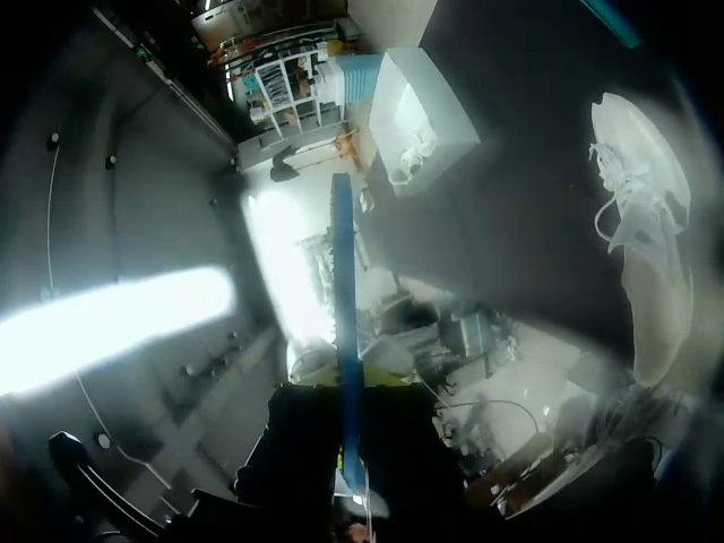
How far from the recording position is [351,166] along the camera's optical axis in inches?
182.23

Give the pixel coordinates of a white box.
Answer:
(419, 119)

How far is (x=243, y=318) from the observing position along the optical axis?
430.0 cm

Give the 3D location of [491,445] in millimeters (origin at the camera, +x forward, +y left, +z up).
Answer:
(2167, -1819, -2264)

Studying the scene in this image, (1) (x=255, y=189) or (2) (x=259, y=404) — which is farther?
(1) (x=255, y=189)

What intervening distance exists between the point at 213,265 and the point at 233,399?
90.21 inches

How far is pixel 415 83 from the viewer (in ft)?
1.18

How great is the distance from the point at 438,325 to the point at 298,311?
327.8 cm

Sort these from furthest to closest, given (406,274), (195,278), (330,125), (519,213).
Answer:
(330,125), (195,278), (406,274), (519,213)

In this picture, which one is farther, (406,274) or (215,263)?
(215,263)

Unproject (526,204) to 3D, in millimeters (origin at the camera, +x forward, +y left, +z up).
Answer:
(324, -300, 123)

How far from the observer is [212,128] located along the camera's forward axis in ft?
11.07

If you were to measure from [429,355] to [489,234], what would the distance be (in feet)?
6.76

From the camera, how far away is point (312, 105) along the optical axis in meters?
3.90

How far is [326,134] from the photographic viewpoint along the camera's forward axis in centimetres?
448.4

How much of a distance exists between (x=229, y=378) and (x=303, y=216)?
10.884 ft

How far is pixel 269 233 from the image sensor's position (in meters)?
4.70

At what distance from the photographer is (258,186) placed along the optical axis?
15.203 feet
